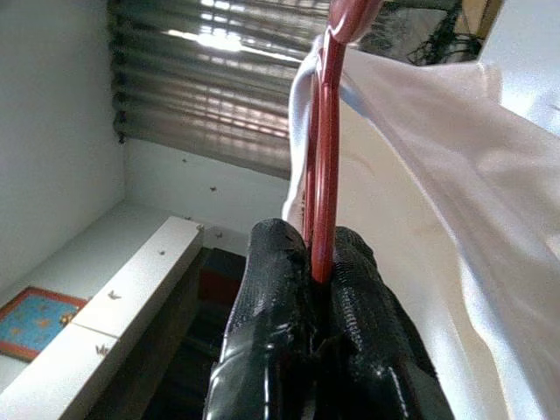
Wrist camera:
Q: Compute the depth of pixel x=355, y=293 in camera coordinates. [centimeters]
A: 6.2cm
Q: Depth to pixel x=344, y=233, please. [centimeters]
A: 8.0cm
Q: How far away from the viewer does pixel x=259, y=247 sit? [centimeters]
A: 7.3cm
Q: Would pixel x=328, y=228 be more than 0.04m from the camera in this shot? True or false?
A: true
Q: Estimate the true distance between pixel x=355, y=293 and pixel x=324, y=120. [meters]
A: 0.035m
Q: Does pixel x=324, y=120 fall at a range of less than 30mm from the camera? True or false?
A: false
